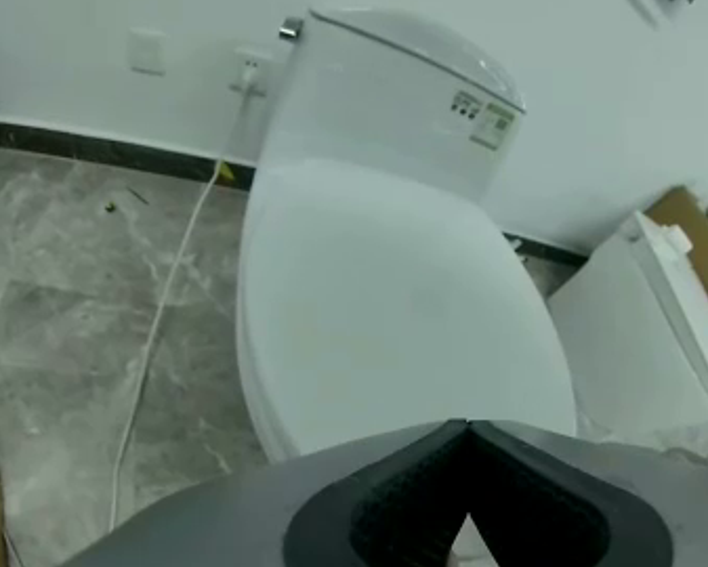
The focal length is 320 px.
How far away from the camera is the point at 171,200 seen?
86.2cm

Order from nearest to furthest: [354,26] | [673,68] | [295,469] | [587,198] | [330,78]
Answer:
[295,469], [354,26], [330,78], [673,68], [587,198]

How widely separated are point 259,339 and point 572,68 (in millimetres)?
884

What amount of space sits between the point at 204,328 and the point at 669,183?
1.609m

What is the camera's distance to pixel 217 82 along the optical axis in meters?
0.683

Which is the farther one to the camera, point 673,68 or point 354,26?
point 673,68

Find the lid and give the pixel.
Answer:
(377, 297)

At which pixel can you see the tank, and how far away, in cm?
(408, 87), 41.0 cm

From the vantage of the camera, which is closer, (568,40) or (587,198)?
(568,40)

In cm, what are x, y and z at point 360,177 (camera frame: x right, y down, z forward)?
(0.5, -15.9, 47.2)

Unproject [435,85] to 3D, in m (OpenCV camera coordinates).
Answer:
(0.104, -0.293, 0.408)

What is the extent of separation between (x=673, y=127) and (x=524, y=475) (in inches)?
48.88

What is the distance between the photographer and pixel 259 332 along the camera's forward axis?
29.8 cm

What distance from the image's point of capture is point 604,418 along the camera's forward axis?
76.9 centimetres

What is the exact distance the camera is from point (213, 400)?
0.650 meters

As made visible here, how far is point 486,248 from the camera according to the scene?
446 mm

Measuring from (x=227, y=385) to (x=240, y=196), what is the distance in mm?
535

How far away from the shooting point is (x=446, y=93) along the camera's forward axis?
0.416 meters

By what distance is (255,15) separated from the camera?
1.834 ft
